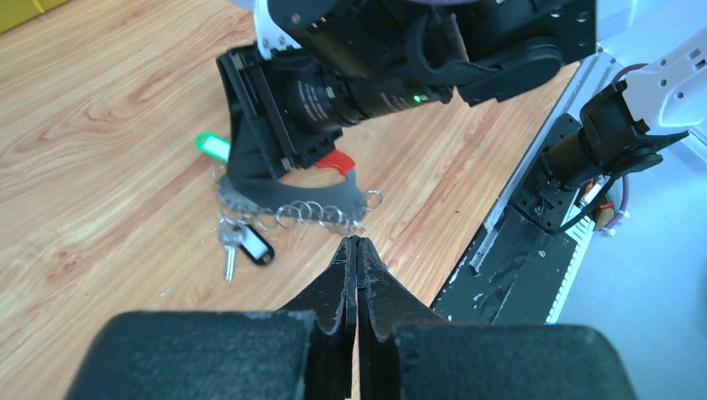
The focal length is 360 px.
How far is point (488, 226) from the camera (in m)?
0.426
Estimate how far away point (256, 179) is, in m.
0.324
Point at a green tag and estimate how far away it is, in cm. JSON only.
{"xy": [209, 142], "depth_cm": 35.1}
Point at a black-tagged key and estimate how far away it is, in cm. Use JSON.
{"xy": [256, 247], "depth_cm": 33.4}
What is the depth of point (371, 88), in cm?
22.4
